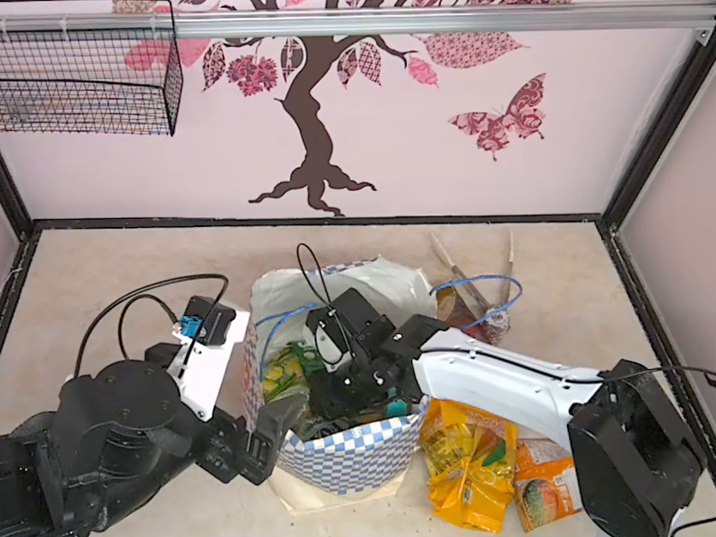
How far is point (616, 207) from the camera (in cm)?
122.7
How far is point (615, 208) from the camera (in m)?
1.227
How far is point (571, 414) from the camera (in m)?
0.508
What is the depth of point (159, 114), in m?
0.865
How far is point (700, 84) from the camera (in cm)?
100.8
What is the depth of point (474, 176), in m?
1.212
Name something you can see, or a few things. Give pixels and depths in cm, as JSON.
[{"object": "black wire mesh basket", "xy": [58, 61], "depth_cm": 95.7}]
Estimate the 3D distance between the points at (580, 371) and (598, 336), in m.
0.587
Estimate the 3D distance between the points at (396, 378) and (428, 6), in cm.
60.5
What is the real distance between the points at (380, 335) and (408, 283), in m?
0.163
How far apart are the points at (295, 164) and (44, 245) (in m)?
0.521
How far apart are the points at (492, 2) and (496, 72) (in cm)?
12.9
